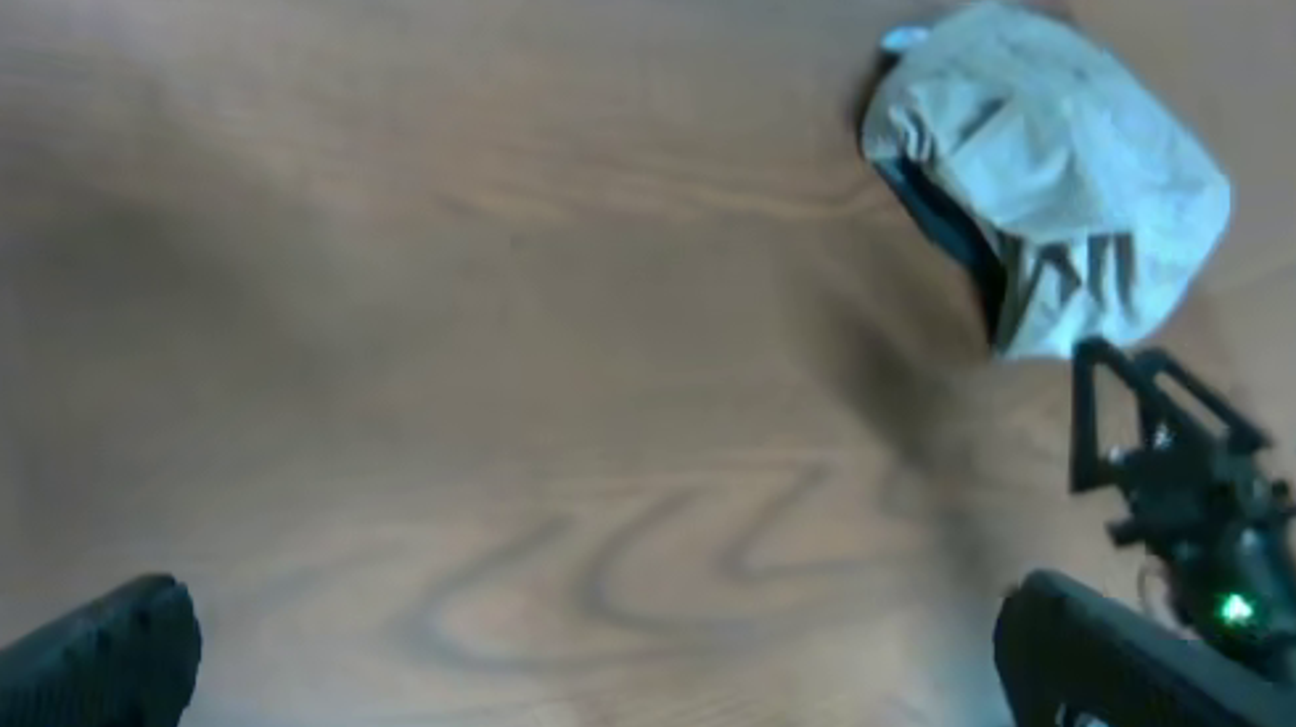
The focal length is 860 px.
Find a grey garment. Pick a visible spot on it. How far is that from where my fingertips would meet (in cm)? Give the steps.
Where the fingertips would meet: at (593, 618), depth ≈ 9.5 cm
Grey garment: at (1085, 181), depth ≈ 61.9 cm
Forward = object depth - fingertip depth = 61.9 - 9.5 = 52.4 cm
Right of the fingertips ≈ 35.1 cm
Down from the fingertips ≈ -13.0 cm
Straight-line distance = √(forward² + right² + down²) = √(52.4² + 35.1² + (-13.0)²) = 64.4 cm
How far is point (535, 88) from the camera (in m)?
0.563
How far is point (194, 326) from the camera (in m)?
0.405
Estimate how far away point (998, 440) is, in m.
0.654
